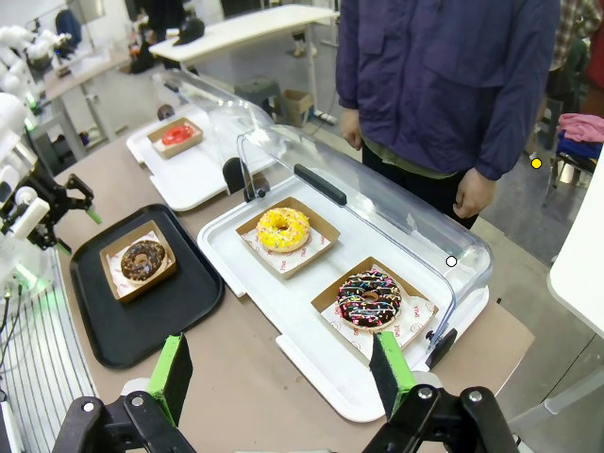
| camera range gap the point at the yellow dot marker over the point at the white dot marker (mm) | 1701 |
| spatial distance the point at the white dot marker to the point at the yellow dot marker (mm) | 2360 |
